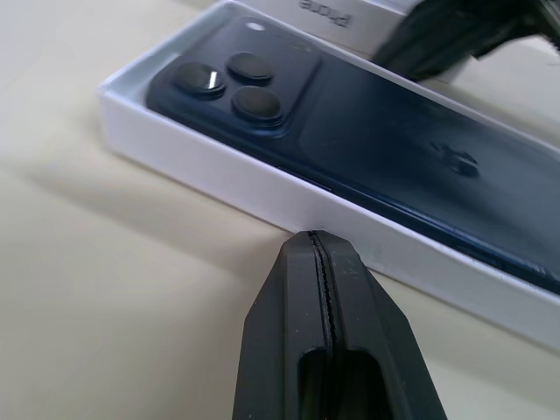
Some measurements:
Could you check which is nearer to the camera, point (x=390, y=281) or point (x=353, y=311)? Point (x=353, y=311) is closest.
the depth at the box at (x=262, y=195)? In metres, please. About 0.096m.
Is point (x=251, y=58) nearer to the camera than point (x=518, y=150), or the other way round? point (x=251, y=58)
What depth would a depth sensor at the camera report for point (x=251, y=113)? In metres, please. 0.093m, roughly.
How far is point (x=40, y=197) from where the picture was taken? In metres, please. Somewhere near 0.093m.
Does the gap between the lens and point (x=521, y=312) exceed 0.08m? Yes.
